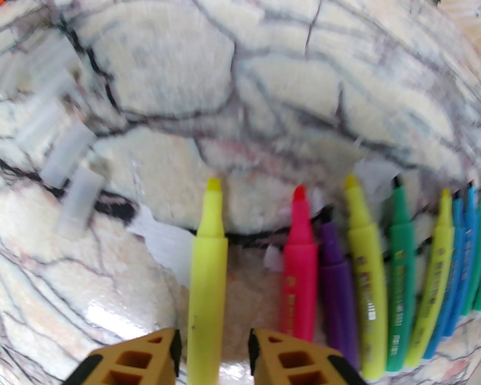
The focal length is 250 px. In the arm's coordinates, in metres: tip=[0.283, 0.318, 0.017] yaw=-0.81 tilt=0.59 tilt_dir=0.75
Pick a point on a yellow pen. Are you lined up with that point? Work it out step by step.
Yellow pen: at (206, 263)
Going straight down, the gripper lands at: (222, 313)
Offset right in the image ~ -0.006 m
Offset up in the image ~ 0.022 m
Image right, in the arm's axes = (cos(yaw), sin(yaw)) = (cos(-0.81), sin(-0.81)) = (0.689, -0.724)
Image up, in the arm's axes = (-sin(yaw), cos(yaw)) = (0.724, 0.689)
Move = offset right * image right + offset up * image up = -0.006 * (0.689, -0.724) + 0.022 * (0.724, 0.689) = (0.012, 0.020) m
New position = tip + move = (0.283, 0.318) + (0.012, 0.020) = (0.295, 0.338) m
Distance to move = sqrt(0.012**2 + 0.020**2) = 0.023 m
Lined up (within 0.02 m)? 0.023 >= 0.02, so no
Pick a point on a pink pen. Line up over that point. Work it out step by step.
Pink pen: at (301, 244)
Going straight down, the gripper lands at: (222, 313)
Offset right in the image ~ 0.033 m
Offset up in the image ~ 0.029 m
Image right, in the arm's axes = (cos(yaw), sin(yaw)) = (cos(-0.81), sin(-0.81)) = (0.689, -0.724)
Image up, in the arm's axes = (-sin(yaw), cos(yaw)) = (0.724, 0.689)
Move = offset right * image right + offset up * image up = 0.033 * (0.689, -0.724) + 0.029 * (0.724, 0.689) = (0.044, -0.004) m
New position = tip + move = (0.283, 0.318) + (0.044, -0.004) = (0.327, 0.314) m
Distance to move = sqrt(0.044**2 + (-0.004)**2) = 0.044 m
Lined up before moving (within 0.02 m)? 0.044 >= 0.02, so no
